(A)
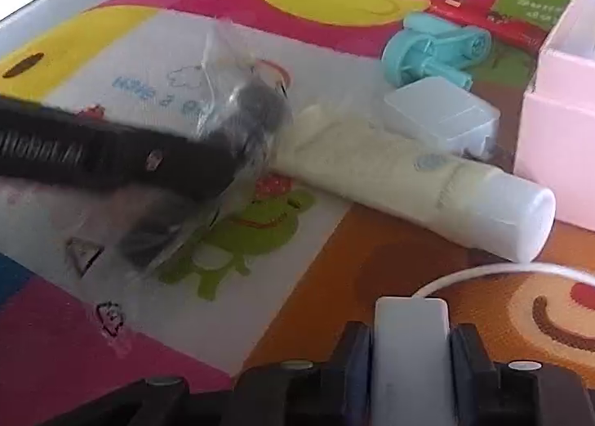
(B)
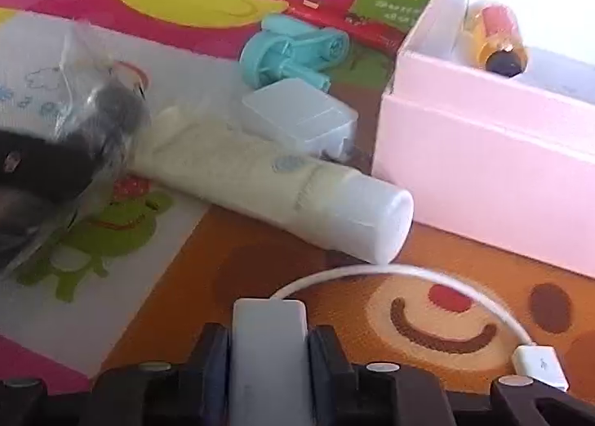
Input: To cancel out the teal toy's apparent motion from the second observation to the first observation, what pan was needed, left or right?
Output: Right.
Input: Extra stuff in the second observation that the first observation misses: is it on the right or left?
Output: Right.
